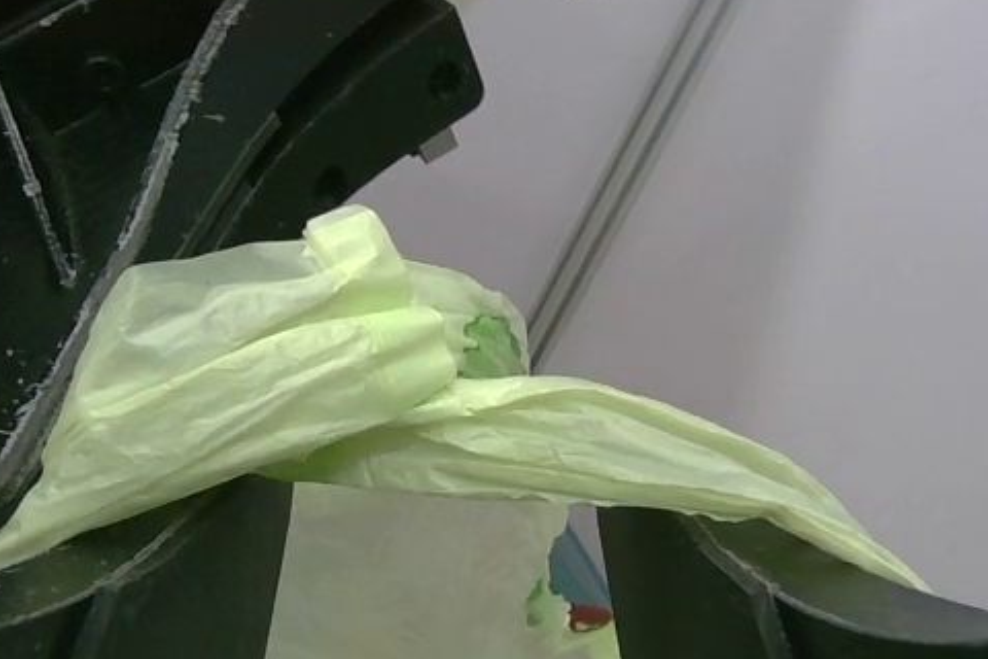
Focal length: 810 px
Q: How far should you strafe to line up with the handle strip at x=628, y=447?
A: Right 24 mm
